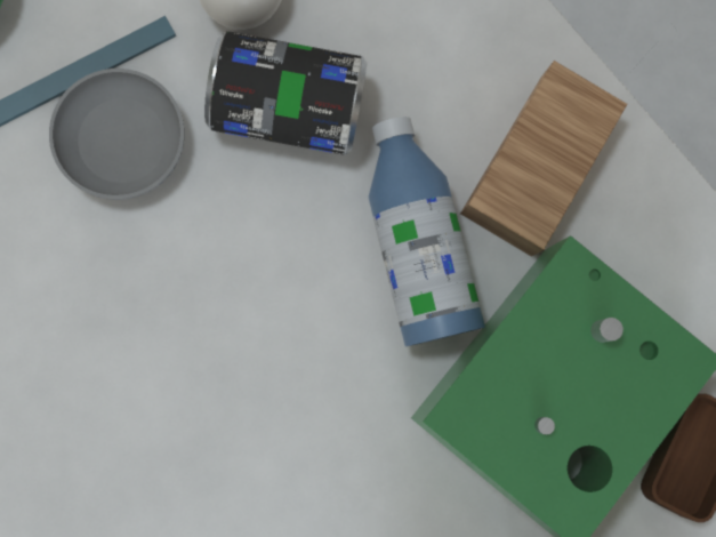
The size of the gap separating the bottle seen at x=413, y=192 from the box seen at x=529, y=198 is 0.009 m.
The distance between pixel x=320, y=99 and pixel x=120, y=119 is 0.166 m.
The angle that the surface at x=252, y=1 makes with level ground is 50°.
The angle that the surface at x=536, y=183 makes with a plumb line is 90°.
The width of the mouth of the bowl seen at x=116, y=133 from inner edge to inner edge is 0.094 m.
